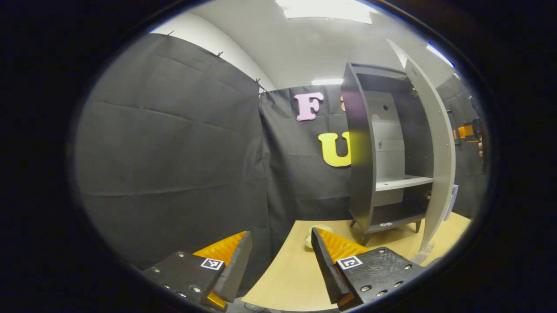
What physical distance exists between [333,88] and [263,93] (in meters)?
0.774

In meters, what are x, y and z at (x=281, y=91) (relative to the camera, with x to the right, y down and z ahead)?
(0.046, -0.814, 1.360)

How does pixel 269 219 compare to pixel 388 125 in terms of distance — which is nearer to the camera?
pixel 388 125

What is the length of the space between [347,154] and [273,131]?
2.284 feet

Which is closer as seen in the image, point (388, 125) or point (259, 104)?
point (388, 125)

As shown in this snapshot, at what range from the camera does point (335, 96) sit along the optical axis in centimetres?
120.2

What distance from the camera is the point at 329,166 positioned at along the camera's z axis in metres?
1.068

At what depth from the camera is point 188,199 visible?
0.532m

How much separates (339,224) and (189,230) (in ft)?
2.867

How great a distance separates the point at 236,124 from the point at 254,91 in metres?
0.593

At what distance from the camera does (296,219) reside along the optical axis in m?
1.064

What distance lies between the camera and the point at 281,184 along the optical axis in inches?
44.75

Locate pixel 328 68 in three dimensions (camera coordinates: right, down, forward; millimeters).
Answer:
(1077, -2142, 2200)

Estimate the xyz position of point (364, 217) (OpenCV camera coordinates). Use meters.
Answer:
(0.384, 0.300, 0.469)

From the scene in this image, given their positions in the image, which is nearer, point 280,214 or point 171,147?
point 171,147

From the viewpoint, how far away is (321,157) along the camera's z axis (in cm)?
110.8

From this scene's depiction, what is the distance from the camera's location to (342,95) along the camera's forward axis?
2.508 feet

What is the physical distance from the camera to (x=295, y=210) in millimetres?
1077

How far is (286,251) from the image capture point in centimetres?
52.7

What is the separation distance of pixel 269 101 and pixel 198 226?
1384 millimetres

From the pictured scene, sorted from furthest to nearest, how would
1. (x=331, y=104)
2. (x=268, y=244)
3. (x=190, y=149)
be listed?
(x=331, y=104)
(x=268, y=244)
(x=190, y=149)

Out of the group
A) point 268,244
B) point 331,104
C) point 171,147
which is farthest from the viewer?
point 331,104

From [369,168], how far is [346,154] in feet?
2.139
